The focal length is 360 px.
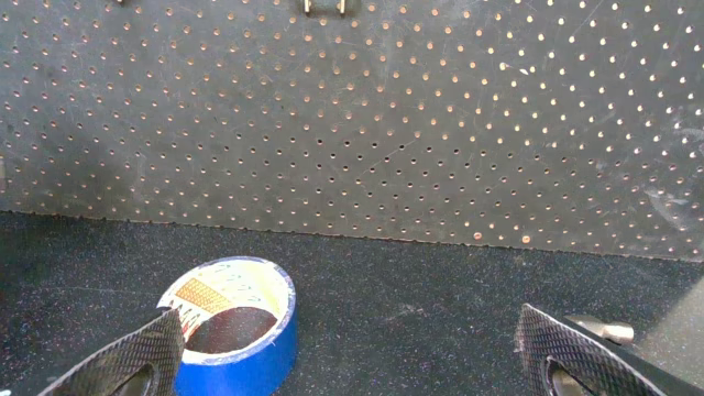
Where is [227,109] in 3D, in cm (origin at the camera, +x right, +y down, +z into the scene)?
(-11.4, -8.5, 33.2)

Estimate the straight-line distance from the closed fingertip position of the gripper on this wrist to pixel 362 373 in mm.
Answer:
175

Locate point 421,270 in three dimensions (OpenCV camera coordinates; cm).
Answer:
(6.9, 6.6, 34.8)

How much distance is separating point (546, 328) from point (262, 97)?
0.981 feet

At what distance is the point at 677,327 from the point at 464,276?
0.18 metres

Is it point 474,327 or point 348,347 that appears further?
point 474,327

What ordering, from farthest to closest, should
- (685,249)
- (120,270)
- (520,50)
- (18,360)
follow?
(685,249) → (120,270) → (520,50) → (18,360)

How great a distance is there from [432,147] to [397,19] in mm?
116

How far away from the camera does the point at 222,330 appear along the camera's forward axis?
0.27m

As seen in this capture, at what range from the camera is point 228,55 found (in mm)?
311

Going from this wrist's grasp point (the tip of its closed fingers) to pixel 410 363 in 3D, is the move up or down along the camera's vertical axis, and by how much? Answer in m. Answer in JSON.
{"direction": "down", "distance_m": 0.086}

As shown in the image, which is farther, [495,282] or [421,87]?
[495,282]

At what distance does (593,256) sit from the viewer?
38.1cm

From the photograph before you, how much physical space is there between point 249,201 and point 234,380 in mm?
201

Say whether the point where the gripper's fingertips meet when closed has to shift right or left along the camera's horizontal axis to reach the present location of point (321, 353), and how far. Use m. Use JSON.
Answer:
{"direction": "left", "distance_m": 0.021}

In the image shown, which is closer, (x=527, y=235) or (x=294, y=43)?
(x=294, y=43)

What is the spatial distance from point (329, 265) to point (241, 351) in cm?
14.8

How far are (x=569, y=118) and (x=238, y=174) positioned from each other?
0.32 meters

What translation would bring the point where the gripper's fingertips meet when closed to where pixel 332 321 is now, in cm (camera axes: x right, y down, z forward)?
(-1.4, 6.5, 18.8)

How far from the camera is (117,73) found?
1.056 feet

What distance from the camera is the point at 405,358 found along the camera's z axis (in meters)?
0.26

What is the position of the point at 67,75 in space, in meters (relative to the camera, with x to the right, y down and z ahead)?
(-0.256, -0.114, 0.324)

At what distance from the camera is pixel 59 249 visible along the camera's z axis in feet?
1.12

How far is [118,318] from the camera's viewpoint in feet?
0.91

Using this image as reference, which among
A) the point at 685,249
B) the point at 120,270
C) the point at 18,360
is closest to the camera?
the point at 18,360

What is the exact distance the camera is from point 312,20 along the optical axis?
297mm

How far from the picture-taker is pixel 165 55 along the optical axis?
1.028 feet
